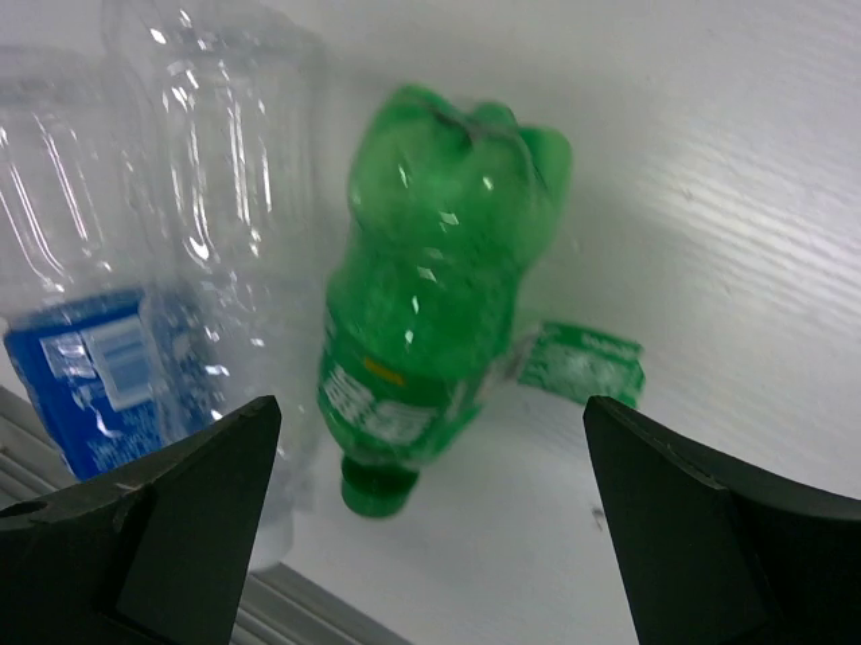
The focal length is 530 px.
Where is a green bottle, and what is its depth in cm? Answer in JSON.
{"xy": [431, 297], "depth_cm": 14.6}
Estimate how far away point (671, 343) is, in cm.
18.6
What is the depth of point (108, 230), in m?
0.248
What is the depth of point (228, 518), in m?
0.113
